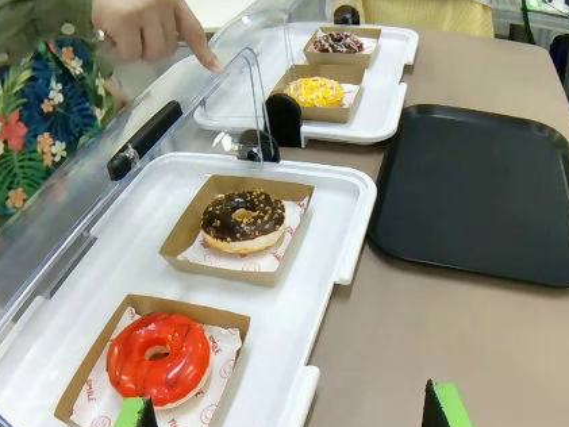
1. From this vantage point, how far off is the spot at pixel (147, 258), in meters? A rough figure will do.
0.53 m
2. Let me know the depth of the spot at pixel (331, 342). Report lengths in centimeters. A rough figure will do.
43 cm
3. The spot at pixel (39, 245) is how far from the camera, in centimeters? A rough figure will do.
29 cm
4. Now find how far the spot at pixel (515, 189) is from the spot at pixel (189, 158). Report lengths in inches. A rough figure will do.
17 in
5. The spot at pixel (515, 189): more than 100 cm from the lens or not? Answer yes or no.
No
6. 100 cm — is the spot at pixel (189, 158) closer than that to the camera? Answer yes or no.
Yes
